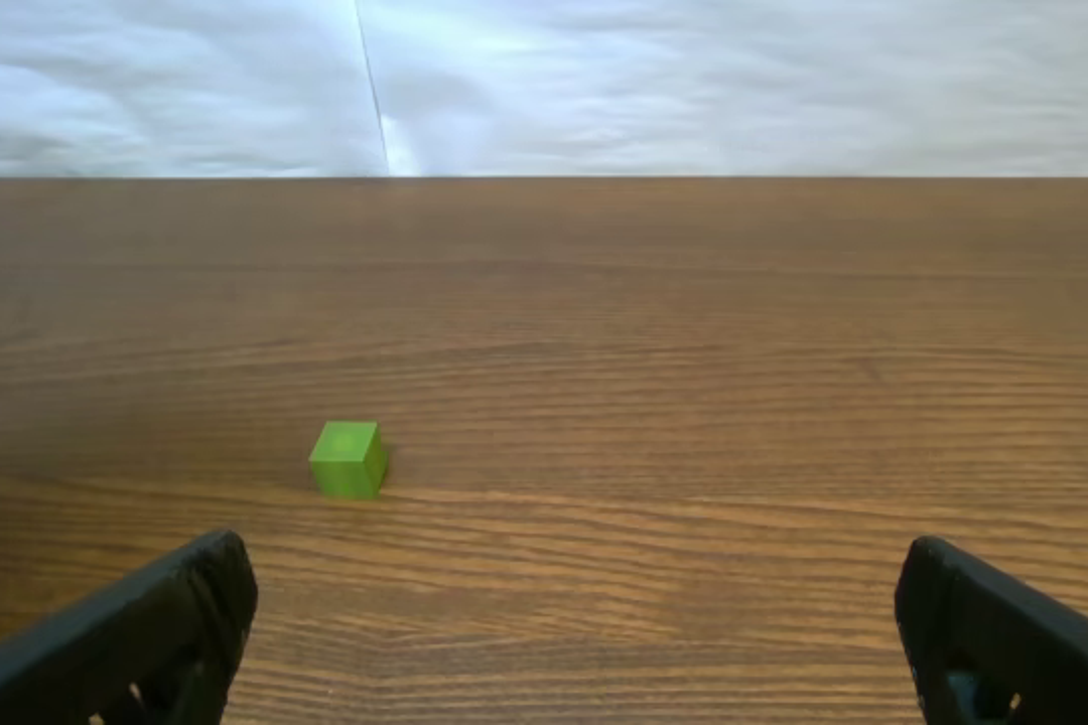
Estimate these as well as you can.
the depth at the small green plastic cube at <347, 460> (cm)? The depth is 31.4 cm.
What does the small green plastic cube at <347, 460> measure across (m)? It's about 0.035 m across.
